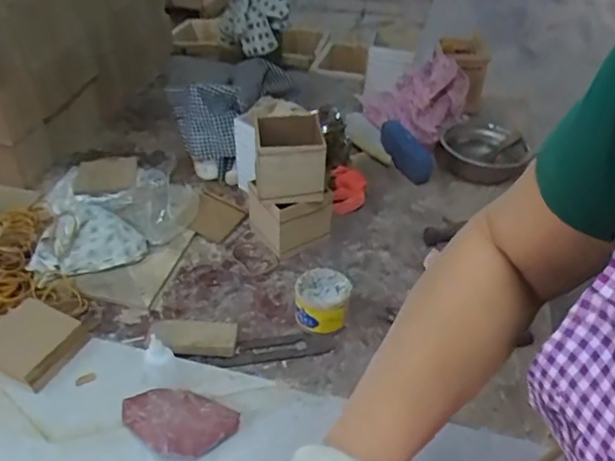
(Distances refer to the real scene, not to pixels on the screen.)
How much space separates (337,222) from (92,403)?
48.5 centimetres

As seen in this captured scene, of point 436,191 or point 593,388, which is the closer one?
point 593,388

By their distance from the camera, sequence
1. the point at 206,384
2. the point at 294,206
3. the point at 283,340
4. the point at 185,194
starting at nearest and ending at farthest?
the point at 206,384 → the point at 283,340 → the point at 294,206 → the point at 185,194

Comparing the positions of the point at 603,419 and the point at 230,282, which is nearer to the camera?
the point at 603,419

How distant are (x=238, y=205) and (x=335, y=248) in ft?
0.691

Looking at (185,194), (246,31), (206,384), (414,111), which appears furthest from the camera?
(246,31)

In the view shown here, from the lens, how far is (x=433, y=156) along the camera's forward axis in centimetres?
108.8

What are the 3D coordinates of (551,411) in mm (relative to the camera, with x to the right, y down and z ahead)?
(131, 97, 296)

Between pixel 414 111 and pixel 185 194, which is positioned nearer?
pixel 185 194

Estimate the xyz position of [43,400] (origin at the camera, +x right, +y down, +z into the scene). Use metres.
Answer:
(-0.316, 0.203, 0.657)

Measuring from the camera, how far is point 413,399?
0.337m

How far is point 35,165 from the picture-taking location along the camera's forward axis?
1.049 meters

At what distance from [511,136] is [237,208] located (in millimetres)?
555

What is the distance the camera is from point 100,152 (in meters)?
1.080

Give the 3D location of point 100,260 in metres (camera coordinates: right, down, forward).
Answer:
(-0.317, 0.047, 0.841)

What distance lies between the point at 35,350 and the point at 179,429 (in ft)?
0.756

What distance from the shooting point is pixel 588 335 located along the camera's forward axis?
0.894 feet

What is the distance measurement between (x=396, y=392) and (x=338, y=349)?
0.404m

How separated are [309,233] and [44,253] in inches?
15.77

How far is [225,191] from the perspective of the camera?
1034mm

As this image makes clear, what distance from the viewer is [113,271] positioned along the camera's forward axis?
2.746ft

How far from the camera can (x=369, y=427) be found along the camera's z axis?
32.3 centimetres

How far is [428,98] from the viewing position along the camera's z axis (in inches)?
43.81
